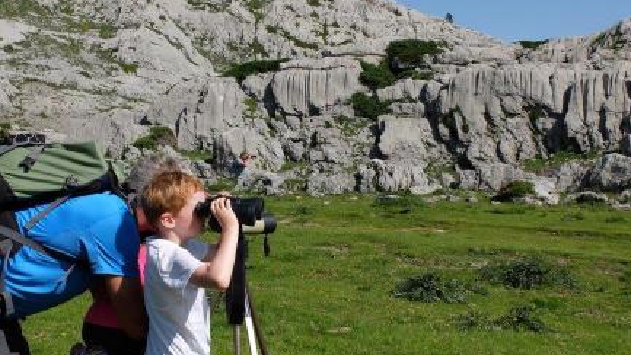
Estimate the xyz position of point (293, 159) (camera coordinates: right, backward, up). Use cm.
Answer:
(-183, -6039, 150)

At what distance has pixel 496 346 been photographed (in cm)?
1240

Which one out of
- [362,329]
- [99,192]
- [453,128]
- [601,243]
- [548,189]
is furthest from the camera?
[453,128]

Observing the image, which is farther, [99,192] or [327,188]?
[327,188]

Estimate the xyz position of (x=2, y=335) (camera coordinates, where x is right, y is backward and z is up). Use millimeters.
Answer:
(-3177, -7131, -1603)

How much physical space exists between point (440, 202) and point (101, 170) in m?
37.4

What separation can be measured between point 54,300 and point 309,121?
5743 cm

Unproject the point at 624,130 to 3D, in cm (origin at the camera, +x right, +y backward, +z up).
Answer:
(2265, -5590, 345)

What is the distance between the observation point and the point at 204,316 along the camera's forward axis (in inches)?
296

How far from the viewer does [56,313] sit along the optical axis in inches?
528

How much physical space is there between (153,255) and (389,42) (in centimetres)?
6741

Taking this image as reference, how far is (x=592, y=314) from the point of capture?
56.0 feet

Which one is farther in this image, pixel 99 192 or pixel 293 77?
pixel 293 77

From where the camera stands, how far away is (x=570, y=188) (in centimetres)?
5181

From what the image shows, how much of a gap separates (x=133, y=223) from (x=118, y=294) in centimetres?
76

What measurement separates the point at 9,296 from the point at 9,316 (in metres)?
0.22

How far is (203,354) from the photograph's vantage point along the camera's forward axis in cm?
744

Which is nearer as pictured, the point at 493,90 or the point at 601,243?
the point at 601,243

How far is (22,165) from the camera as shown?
6986 mm

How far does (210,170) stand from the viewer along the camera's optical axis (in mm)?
55398

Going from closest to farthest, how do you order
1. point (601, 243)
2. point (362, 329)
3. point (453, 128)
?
point (362, 329), point (601, 243), point (453, 128)

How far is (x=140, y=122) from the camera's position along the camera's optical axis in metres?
67.3

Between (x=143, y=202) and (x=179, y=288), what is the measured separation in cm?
99
